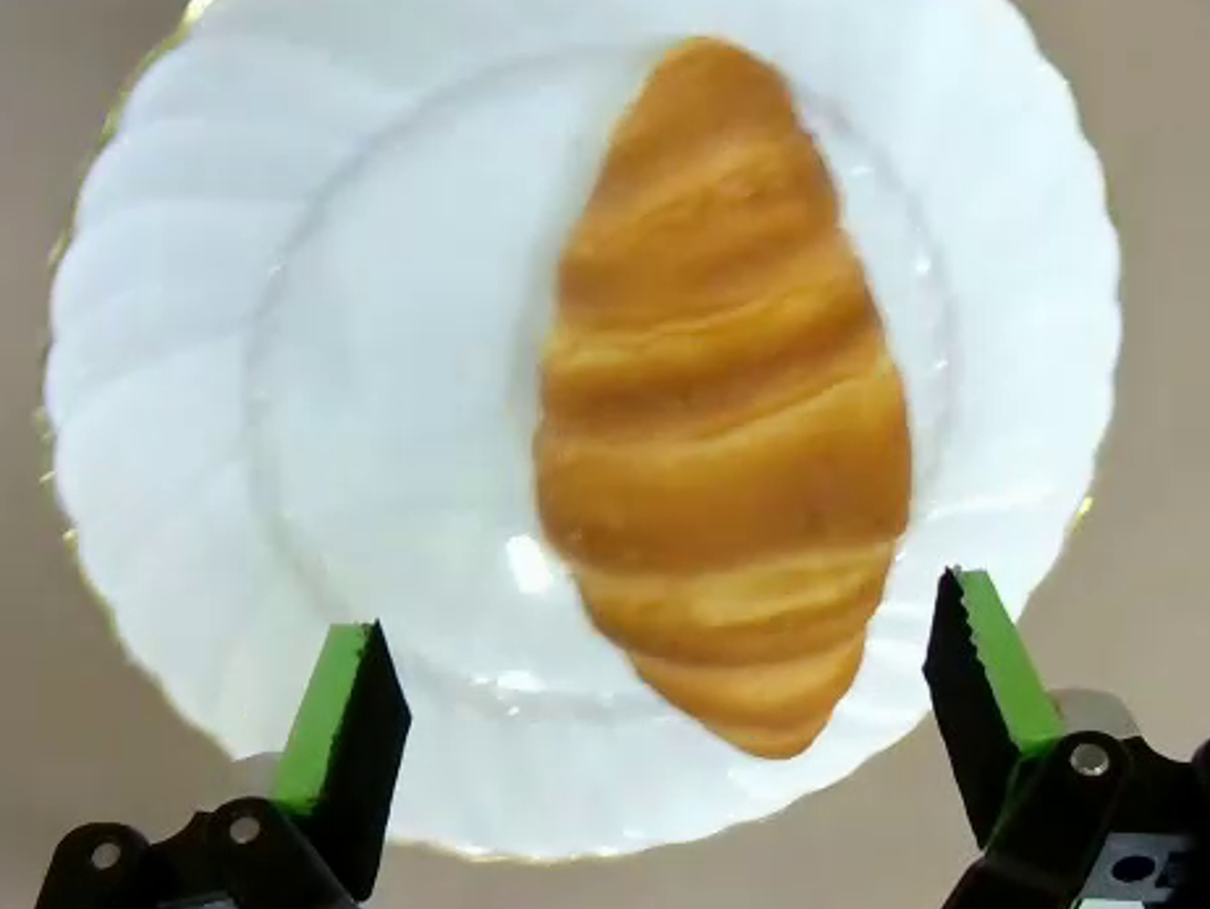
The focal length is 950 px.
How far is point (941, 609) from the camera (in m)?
0.131
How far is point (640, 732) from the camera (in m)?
0.213
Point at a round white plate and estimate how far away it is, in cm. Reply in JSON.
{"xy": [271, 373], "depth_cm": 16.9}
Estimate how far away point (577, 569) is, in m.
0.167
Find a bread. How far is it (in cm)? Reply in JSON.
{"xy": [726, 396], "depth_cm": 14.8}
